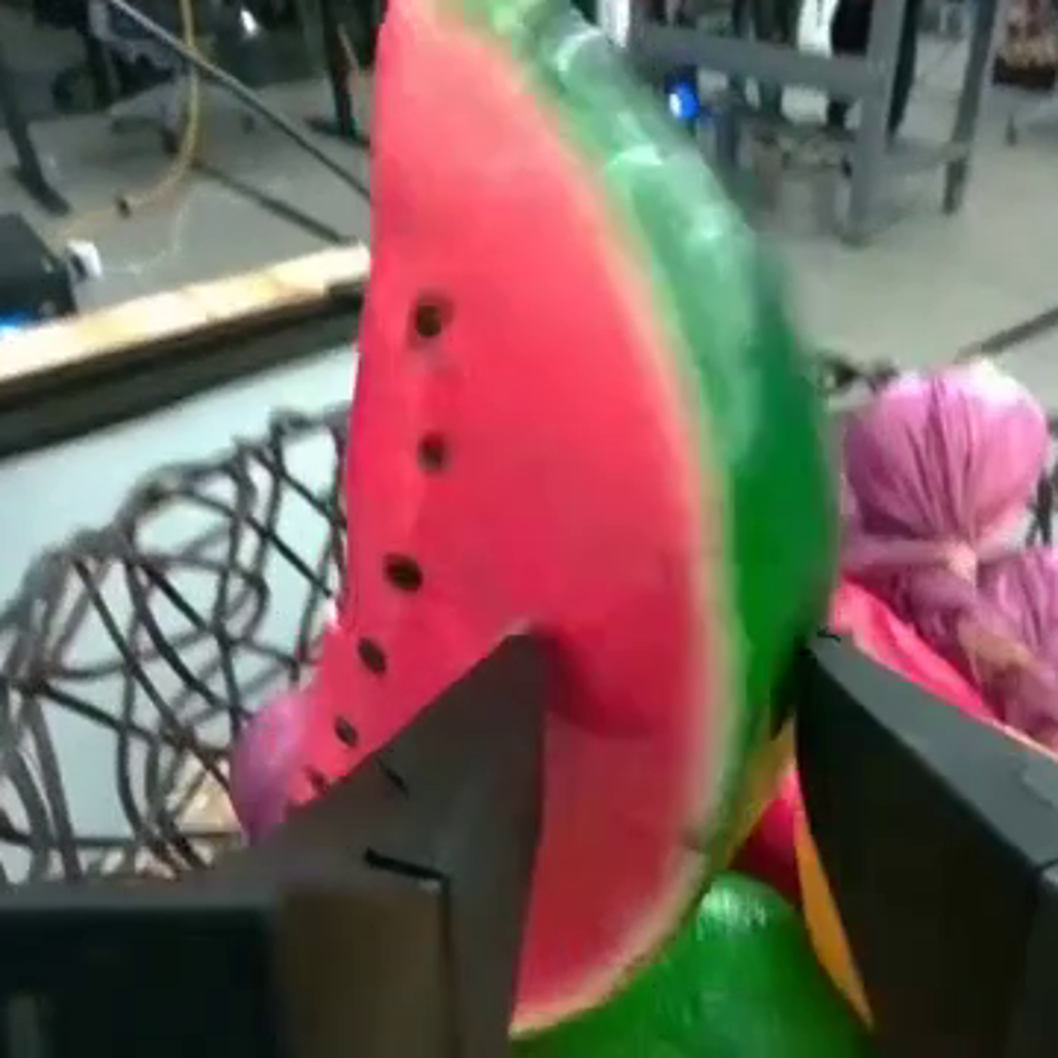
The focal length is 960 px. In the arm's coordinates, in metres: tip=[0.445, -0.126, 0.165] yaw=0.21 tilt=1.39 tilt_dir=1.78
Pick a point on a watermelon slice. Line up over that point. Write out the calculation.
Watermelon slice: pixel (548, 559)
Where the gripper would land: (690, 685)
Offset right in the image ~ -0.015 m
Offset up in the image ~ -0.004 m
Image right, in the arm's axes = (cos(yaw), sin(yaw)) = (cos(0.21), sin(0.21)) = (0.978, 0.208)
Image up, in the arm's axes = (-sin(yaw), cos(yaw)) = (-0.208, 0.978)
Move = offset right * image right + offset up * image up = -0.015 * (0.978, 0.208) + (-0.004) * (-0.208, 0.978) = (-0.014, -0.007) m
New position = tip + move = (0.445, -0.126) + (-0.014, -0.007) = (0.431, -0.133) m
Distance to move = sqrt((-0.014)**2 + (-0.007)**2) = 0.016 m
Lined up to begin with (within 0.02 m)? 0.016 < 0.02, so yes
